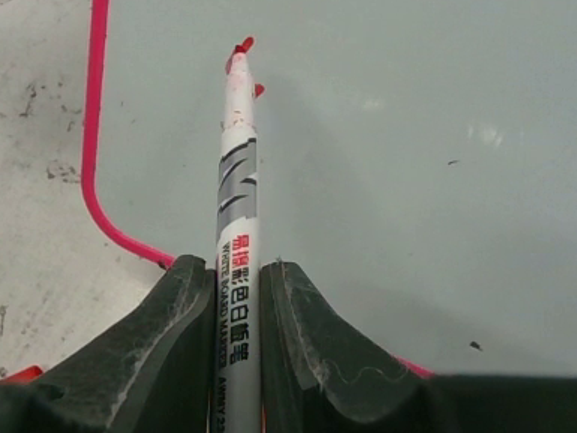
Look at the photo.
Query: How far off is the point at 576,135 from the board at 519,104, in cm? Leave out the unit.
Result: 1.8
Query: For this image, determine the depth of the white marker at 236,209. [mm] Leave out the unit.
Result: 148
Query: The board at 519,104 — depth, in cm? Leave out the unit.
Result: 18.4
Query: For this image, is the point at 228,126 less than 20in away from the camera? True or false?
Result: true
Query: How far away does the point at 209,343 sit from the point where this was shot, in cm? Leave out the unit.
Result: 11.9
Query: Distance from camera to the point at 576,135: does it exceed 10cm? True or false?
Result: true
